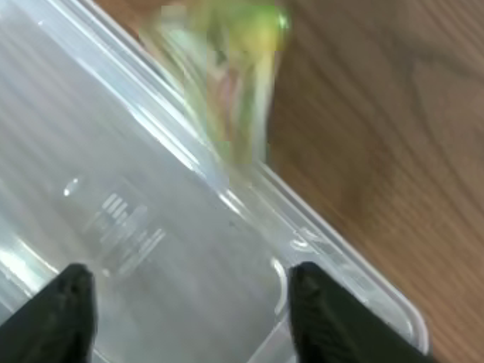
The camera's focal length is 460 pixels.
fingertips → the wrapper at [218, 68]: 0.212 metres
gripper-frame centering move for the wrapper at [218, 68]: right 0.020 metres, down 0.025 metres
